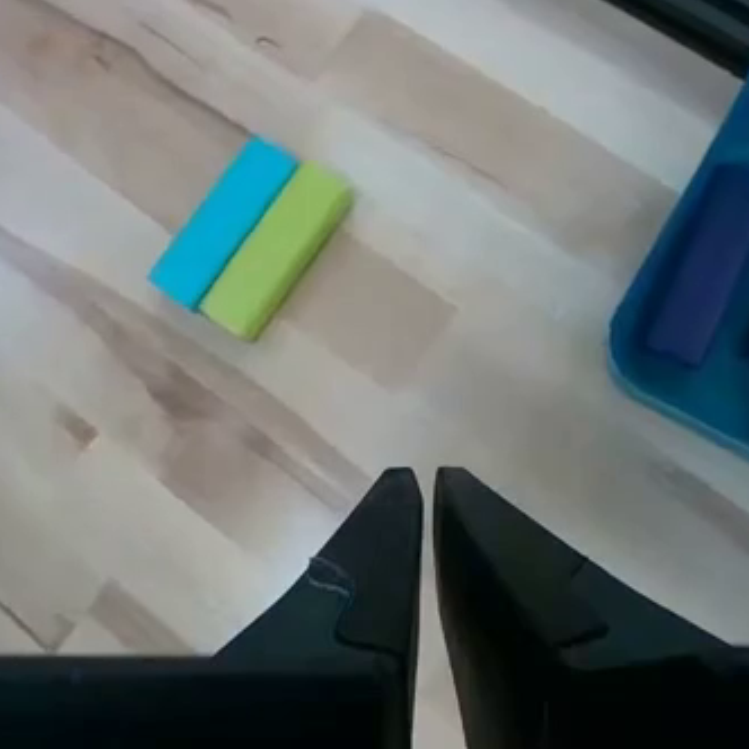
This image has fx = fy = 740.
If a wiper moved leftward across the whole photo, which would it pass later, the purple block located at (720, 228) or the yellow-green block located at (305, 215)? The yellow-green block.
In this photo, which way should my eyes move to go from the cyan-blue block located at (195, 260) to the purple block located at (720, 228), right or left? Right.
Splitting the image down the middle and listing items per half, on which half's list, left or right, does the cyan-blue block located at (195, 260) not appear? Right.
